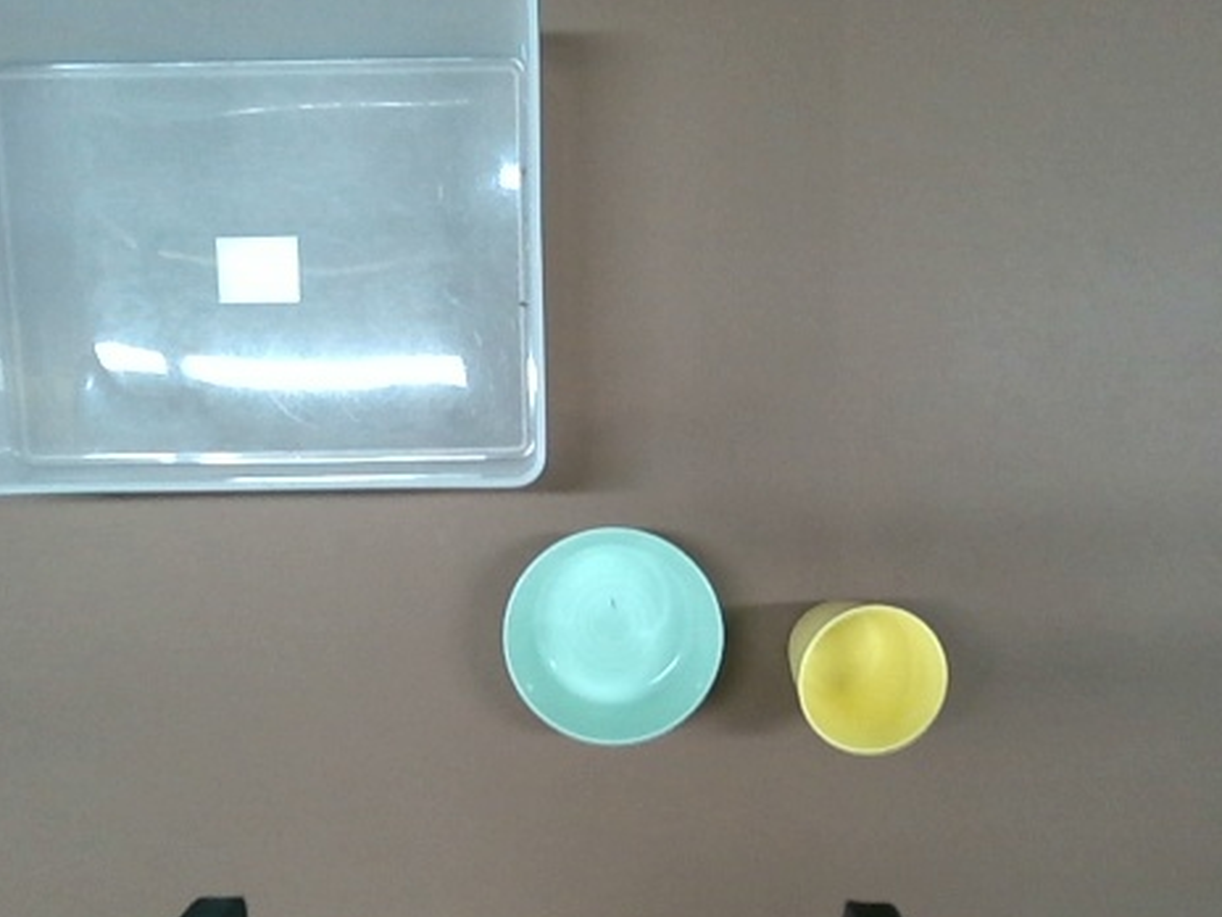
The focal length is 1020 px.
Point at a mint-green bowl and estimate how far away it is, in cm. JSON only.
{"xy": [614, 617], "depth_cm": 59.9}
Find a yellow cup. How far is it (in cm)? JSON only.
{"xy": [867, 660], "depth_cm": 56.1}
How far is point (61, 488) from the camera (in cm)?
50.8
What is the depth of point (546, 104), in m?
0.56
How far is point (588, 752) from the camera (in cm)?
61.2
